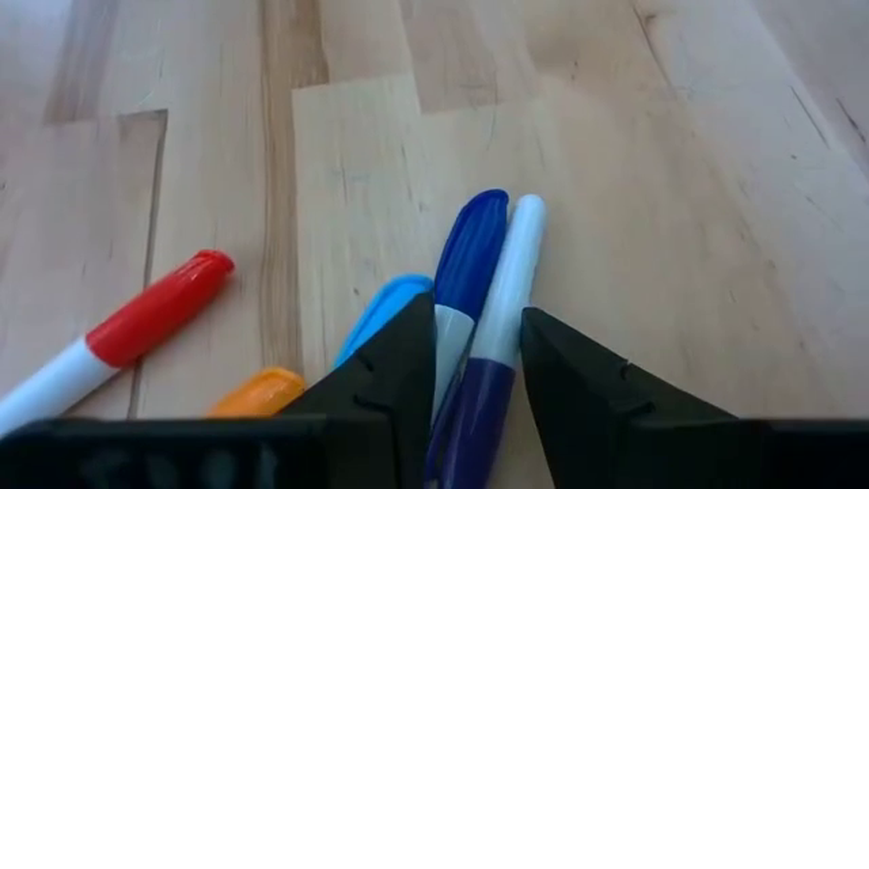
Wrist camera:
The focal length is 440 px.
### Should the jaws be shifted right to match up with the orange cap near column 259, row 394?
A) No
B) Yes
A

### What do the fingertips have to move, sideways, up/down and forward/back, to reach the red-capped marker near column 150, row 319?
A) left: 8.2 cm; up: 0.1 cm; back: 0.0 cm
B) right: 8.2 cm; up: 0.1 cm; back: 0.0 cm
A

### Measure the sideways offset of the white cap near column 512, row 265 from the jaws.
right: 0.9 cm

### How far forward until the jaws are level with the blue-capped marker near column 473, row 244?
1.1 cm

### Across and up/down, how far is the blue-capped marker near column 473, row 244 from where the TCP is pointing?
left: 0.1 cm; up: 1.7 cm

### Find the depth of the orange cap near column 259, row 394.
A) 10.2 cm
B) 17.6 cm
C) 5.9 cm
A

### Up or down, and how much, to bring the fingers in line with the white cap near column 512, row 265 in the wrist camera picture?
up: 1.3 cm

